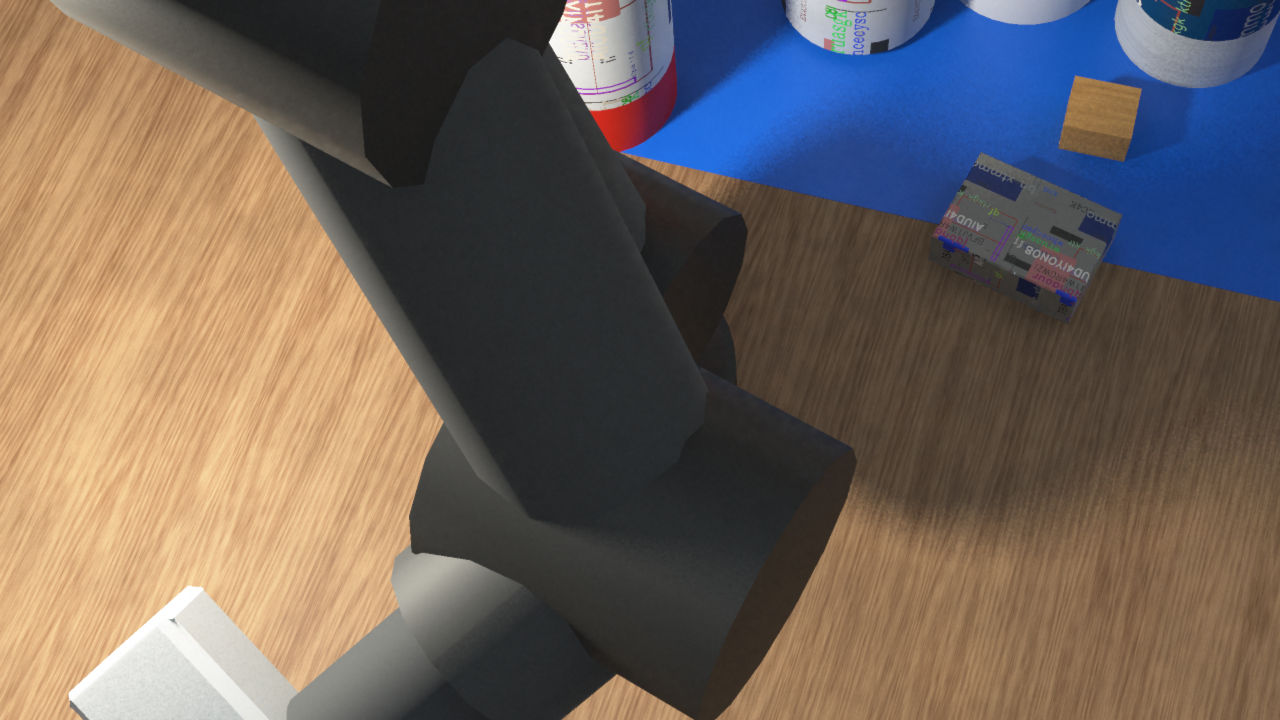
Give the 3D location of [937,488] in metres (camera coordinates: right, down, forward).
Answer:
(0.135, 0.058, 0.840)

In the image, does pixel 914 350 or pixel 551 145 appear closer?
pixel 551 145

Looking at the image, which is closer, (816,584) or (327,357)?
(816,584)

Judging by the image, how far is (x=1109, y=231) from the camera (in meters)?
0.862

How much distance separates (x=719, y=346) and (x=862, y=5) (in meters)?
0.190

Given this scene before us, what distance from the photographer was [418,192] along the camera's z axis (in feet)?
1.526

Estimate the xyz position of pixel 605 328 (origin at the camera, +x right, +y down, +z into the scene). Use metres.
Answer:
(-0.009, -0.009, 0.504)

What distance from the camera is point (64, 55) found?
973mm

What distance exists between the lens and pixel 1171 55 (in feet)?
2.965

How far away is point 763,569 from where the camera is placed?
522 millimetres

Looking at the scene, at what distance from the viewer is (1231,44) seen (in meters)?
0.889

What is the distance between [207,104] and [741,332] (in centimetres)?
30.5

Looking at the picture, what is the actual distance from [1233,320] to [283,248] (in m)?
0.458

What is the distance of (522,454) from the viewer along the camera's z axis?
51.9cm

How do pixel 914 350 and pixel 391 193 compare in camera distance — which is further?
pixel 914 350

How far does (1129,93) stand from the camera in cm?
89.8

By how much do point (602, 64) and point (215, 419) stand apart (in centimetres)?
24.8
